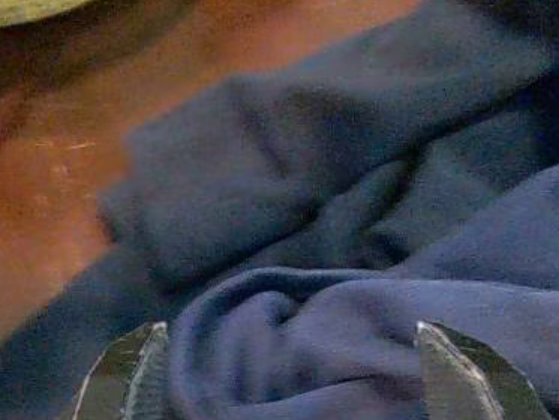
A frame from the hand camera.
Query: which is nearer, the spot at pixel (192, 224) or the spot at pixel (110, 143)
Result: The spot at pixel (192, 224)
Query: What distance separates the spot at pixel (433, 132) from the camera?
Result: 23.8 centimetres
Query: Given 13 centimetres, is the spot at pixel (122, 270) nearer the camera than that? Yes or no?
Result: No
